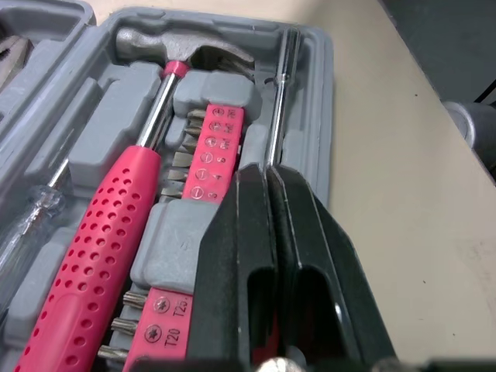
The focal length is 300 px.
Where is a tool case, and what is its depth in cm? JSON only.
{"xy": [78, 102], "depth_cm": 13.5}
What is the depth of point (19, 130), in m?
0.12
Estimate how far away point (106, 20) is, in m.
0.16
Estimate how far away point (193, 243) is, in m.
0.10
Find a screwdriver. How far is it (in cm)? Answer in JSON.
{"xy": [67, 333], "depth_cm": 8.2}
